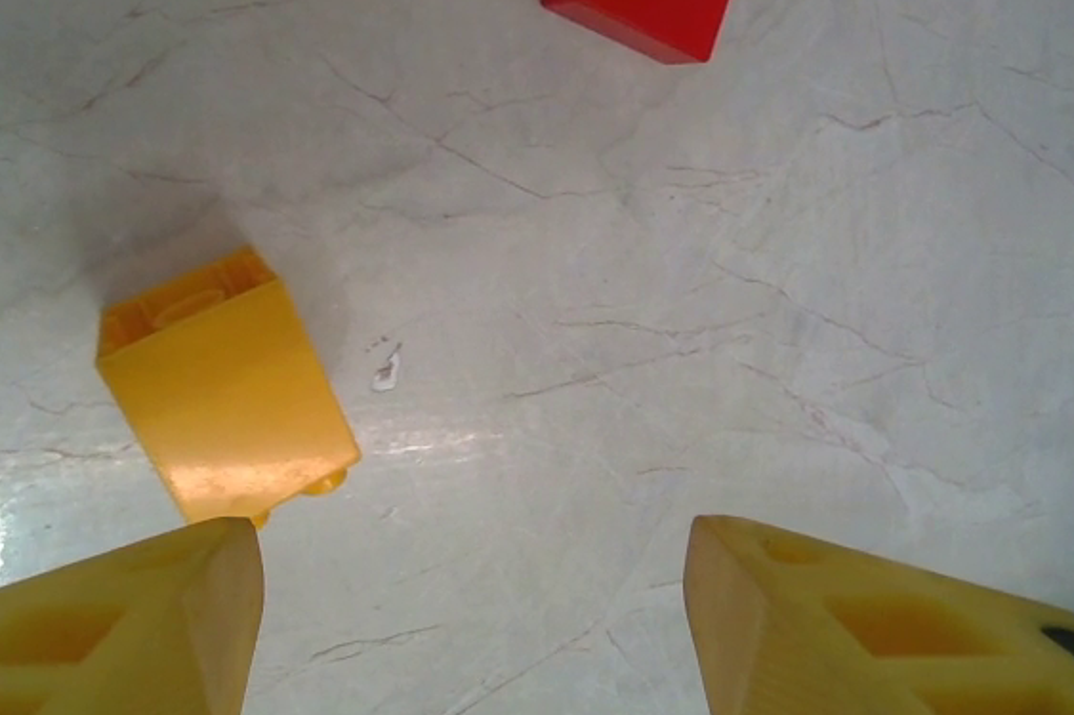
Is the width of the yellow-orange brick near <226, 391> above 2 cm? Yes
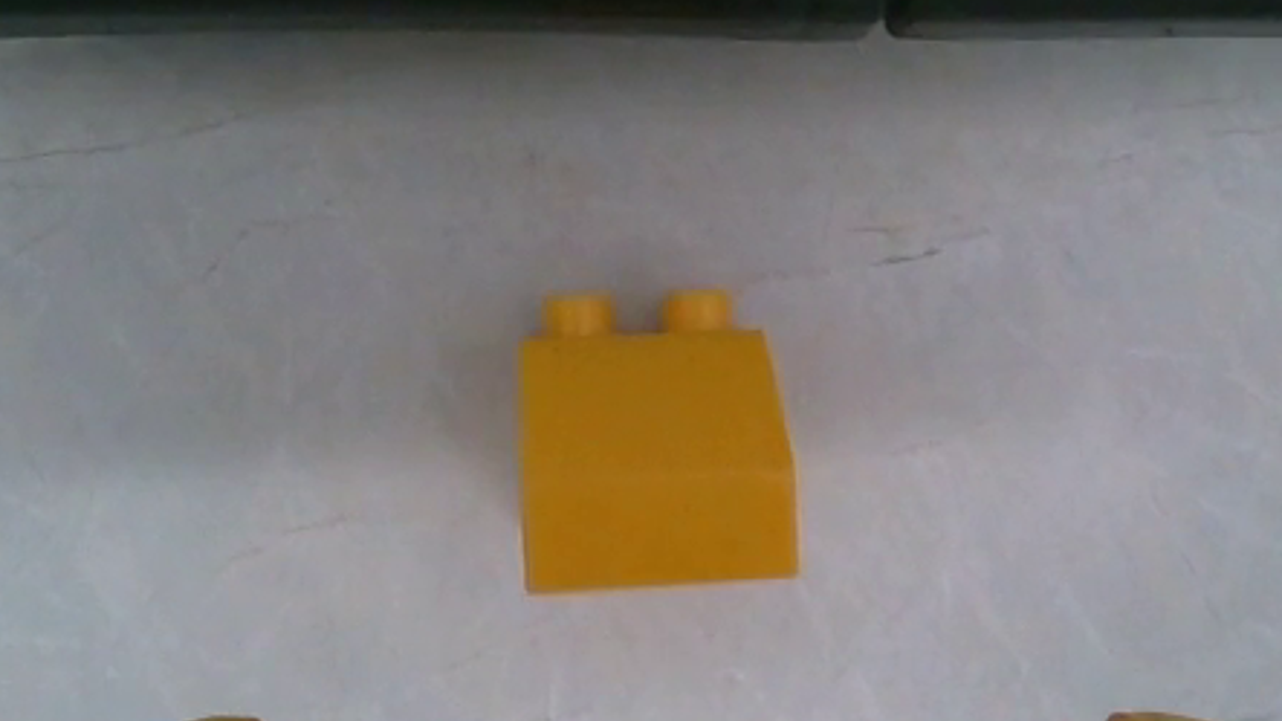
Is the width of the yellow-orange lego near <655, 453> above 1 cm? Yes
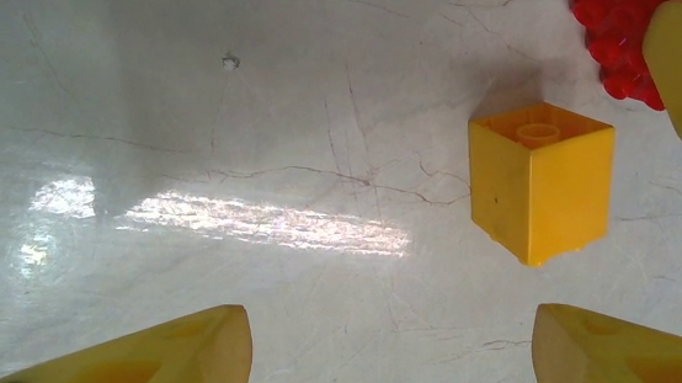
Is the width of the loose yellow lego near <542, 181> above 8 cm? No
